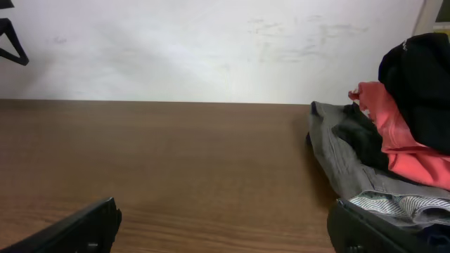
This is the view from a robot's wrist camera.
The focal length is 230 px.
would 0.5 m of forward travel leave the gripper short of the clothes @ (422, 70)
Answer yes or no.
No
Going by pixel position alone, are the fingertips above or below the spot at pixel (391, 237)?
Above
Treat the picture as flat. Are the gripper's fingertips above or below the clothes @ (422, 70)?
Below
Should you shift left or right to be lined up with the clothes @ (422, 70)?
right
